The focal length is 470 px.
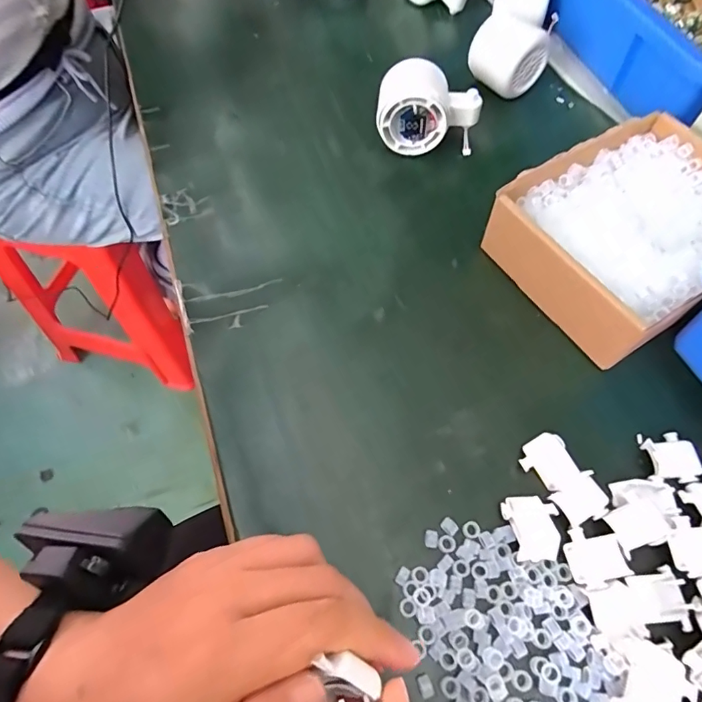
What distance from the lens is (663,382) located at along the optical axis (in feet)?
1.017

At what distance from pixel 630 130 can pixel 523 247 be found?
0.448 ft

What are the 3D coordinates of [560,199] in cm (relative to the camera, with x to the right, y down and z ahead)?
(15.2, -11.0, 34.3)

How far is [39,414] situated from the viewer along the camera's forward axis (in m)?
1.125

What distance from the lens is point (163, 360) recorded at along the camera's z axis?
42.22 inches

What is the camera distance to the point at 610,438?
293 millimetres

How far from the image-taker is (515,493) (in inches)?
10.68

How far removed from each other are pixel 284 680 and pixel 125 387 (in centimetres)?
107.9

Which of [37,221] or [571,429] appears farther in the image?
[37,221]

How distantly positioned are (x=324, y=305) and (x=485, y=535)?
0.178 m

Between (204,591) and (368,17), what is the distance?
62.7 cm

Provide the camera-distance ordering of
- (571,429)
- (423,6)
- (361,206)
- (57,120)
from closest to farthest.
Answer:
(571,429) → (361,206) → (423,6) → (57,120)

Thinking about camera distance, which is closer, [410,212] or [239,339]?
[239,339]

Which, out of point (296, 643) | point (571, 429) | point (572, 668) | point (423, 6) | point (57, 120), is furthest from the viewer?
point (57, 120)

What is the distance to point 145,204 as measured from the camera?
628mm

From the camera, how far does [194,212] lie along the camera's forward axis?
0.375m

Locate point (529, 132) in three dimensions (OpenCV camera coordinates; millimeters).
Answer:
(169, -207, 447)

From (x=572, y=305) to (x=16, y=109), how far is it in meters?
0.650

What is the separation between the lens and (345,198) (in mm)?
427

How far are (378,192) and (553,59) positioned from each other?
0.236m

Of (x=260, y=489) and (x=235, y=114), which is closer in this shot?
(x=260, y=489)

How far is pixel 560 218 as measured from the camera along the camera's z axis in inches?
13.23

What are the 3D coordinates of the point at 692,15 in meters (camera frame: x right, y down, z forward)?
(0.350, -0.343, 0.482)
